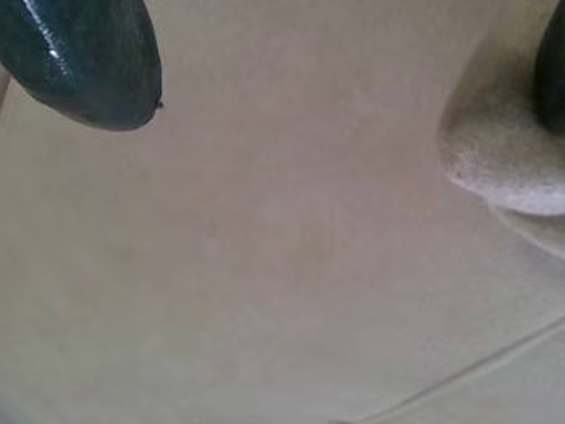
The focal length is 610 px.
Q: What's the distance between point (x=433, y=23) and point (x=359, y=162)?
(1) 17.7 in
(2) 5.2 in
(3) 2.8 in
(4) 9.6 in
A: (3) 2.8 in
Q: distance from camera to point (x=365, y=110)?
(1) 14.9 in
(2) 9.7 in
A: (2) 9.7 in
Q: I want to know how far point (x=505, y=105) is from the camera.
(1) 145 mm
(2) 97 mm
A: (2) 97 mm
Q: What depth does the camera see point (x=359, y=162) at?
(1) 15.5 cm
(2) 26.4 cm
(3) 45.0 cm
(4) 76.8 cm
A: (2) 26.4 cm
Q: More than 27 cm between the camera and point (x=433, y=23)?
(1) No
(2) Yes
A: (1) No
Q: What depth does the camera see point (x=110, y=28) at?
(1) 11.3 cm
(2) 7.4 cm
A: (2) 7.4 cm
